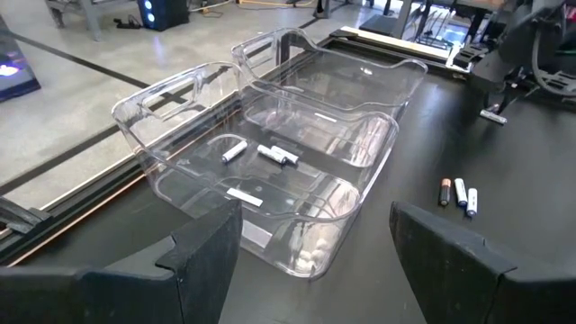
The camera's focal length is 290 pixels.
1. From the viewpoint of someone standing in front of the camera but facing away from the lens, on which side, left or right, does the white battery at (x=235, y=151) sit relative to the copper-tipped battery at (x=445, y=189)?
left
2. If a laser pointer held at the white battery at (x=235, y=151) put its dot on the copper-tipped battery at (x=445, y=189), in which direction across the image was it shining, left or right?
right
